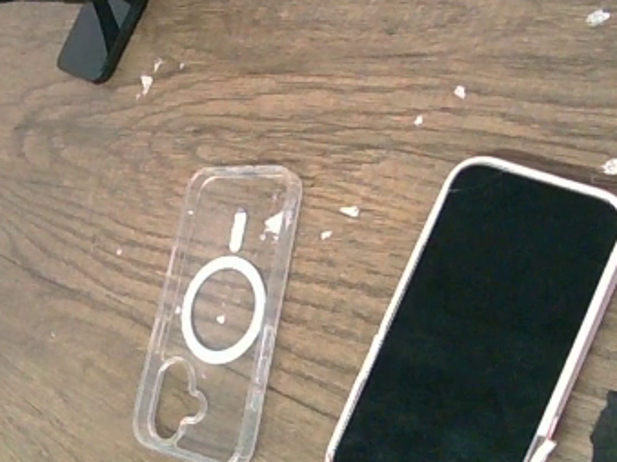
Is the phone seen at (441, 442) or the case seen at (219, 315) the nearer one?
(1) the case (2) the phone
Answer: (2)
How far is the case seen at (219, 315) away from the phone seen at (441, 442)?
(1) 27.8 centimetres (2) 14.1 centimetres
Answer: (2)
